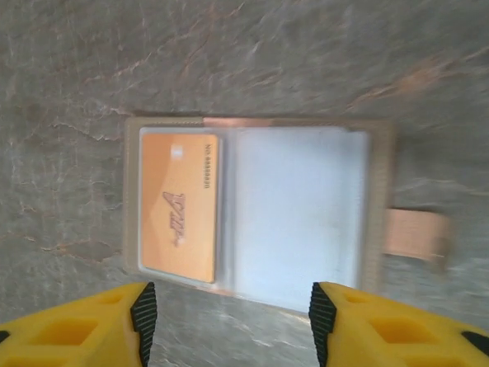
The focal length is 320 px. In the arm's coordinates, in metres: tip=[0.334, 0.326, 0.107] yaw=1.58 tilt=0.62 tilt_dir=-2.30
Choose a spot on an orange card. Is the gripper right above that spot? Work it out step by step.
Orange card: pixel (179, 207)
Going straight down, the gripper lands at: (304, 238)
Error right in the picture ≈ -0.075 m
Error up in the picture ≈ 0.012 m
Picture right, in the arm's axes = (cos(yaw), sin(yaw)) = (cos(1.58), sin(1.58)) = (-0.009, 1.000)
Picture up, in the arm's axes = (-sin(yaw), cos(yaw)) = (-1.000, -0.009)
Move = error right · picture right + error up · picture up = -0.075 · (-0.009, 1.000) + 0.012 · (-1.000, -0.009) = (-0.011, -0.075) m
Target = tip + move = (0.334, 0.326) + (-0.011, -0.075) = (0.323, 0.251) m
Distance to move = √((-0.011)² + (-0.075)²) = 0.076 m
Lined up (within 0.02 m)? 0.076 ≥ 0.02, so no
